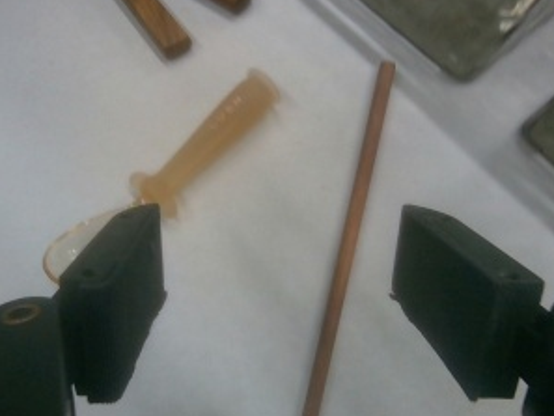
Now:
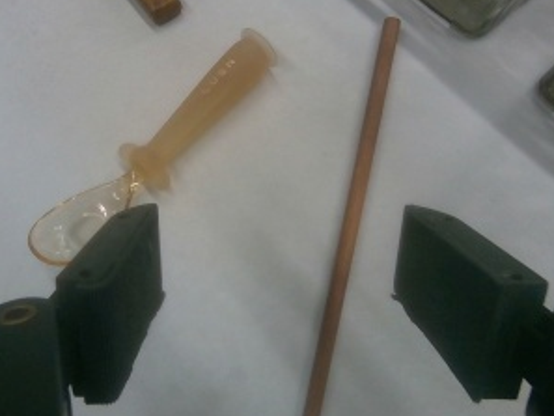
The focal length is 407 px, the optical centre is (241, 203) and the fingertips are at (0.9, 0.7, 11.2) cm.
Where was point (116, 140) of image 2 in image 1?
[127, 170]
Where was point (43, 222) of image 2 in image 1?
[57, 246]
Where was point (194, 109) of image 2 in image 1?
[202, 141]
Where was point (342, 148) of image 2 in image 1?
[339, 182]
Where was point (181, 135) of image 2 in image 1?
[189, 165]
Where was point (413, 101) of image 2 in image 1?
[406, 140]
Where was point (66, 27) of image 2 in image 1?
[82, 58]
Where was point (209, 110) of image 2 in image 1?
[216, 143]
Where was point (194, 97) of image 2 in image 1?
[203, 131]
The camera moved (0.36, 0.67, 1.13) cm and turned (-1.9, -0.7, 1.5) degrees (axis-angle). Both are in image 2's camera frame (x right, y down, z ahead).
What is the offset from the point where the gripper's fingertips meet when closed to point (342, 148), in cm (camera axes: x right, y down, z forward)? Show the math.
Same point in image 1: (339, 182)
Lens distortion: small
Corrected for the turn = (339, 182) rotated by (1.9, 0.7, -1.5) degrees = (344, 166)
Disparity in y = 166 - 148 = 18 px
Pixels from centre = 166 - 203 = -37 px
Depth = (focal length * move down - pixels from centre * move ahead) / disparity = (407 * 0.67 - (-37) * 1.13) / 18 = (272.69 - (-41.81)) / 18 = 314.5 / 18 = 17.5 cm
Right of the camera = (x - centre x) * depth / focal length = (342 - 241) * 17.5 / 407 = 4.3 cm
Down from the camera = (y - centre y) * depth / focal length = (148 - 203) * 17.5 / 407 = -2.4 cm
Offset = (right, down, depth) - fingertips = (4.3, -2.4, 17.5) - (0.9, 0.7, 11.2) = (3.4, -3.1, 6.3) cm
Between the fingers? no
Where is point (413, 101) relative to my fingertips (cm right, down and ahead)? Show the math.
Same point in image 1: (406, 140)
Lens distortion: small
Corrected for the turn = (406, 140) rotated by (1.9, 0.7, -1.5) degrees = (411, 121)
Disparity in y = 121 - 101 = 20 px
Pixels from centre = 121 - 203 = -82 px
Depth = (focal length * move down - pixels from centre * move ahead) / disparity = (407 * 0.67 - (-82) * 1.13) / 20 = (272.69 - (-92.66)) / 20 = 365.35 / 20 = 18.3 cm
Right of the camera = (x - centre x) * depth / focal length = (413 - 241) * 18.3 / 407 = 7.7 cm
Down from the camera = (y - centre y) * depth / focal length = (101 - 203) * 18.3 / 407 = -4.6 cm
Offset = (right, down, depth) - fingertips = (7.7, -4.6, 18.3) - (0.9, 0.7, 11.2) = (6.8, -5.3, 7.1) cm
Between the fingers? no
